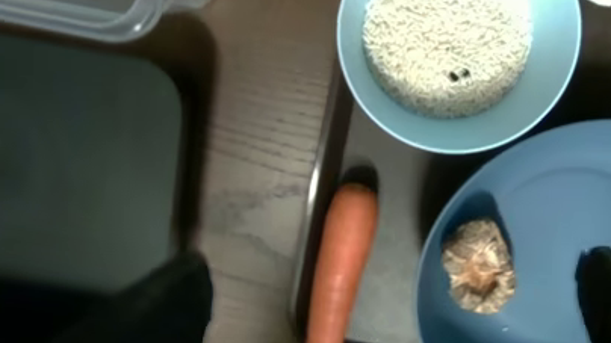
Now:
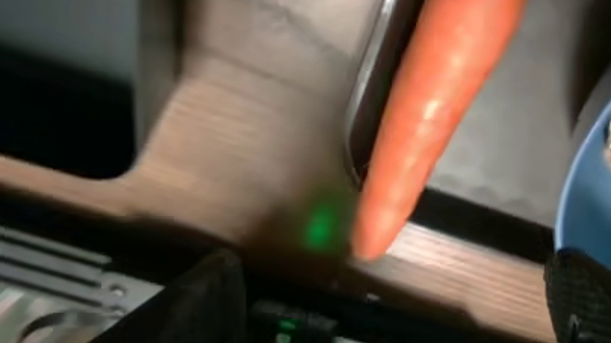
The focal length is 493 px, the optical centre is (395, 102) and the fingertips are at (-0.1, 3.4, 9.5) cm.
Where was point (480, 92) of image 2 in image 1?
[365, 267]
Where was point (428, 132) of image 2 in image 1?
[339, 297]
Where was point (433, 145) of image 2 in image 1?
[340, 304]
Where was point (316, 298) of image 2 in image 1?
out of view
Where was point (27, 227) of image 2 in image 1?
out of view
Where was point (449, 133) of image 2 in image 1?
[352, 296]
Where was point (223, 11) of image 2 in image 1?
[209, 242]
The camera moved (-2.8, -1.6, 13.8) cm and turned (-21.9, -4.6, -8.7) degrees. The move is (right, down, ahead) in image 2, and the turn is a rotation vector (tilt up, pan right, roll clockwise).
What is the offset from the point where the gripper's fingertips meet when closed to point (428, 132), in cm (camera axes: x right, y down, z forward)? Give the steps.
Same point in image 1: (339, 297)
Lens distortion: small
With the camera's turn undone = (339, 297) rotated by (21.9, 4.6, 8.7) degrees = (369, 92)
Disparity in x = 369 - 428 = -59 px
Pixels from centre = 369 - 395 = -26 px
Depth = (focal length * move right - pixels from centre * move ahead) / disparity = (493 * (-2.8) - (-26) * 13.8) / (-59) = (-1380.4 - (-358.8)) / (-59) = -1021.6 / (-59) = 17.3 cm
Right of the camera = (x - centre x) * depth / focal length = (428 - 395) * 17.3 / 493 = 1.2 cm
Down from the camera = (y - centre y) * depth / focal length = (132 - 102) * 17.3 / 493 = 1.1 cm
Offset = (right, down, depth) - fingertips = (1.2, 1.1, 17.3) - (-0.1, 3.4, 9.5) = (1.3, -2.3, 7.8) cm
Between the fingers? no
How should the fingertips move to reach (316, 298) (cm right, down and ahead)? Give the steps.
Same point in image 1: out of view, so can't triangulate
Estimated depth ≈ 27.3 cm
Right of the camera = (x - centre x) * depth / focal length = (316 - 395) * 27.3 / 493 = -4.4 cm
Down from the camera = (y - centre y) * depth / focal length = (298 - 102) * 27.3 / 493 = 10.9 cm
Offset = (right, down, depth) - fingertips = (-4.4, 10.9, 27.3) - (-0.1, 3.4, 9.5) = (-4.3, 7.5, 17.8) cm
Between the fingers? no
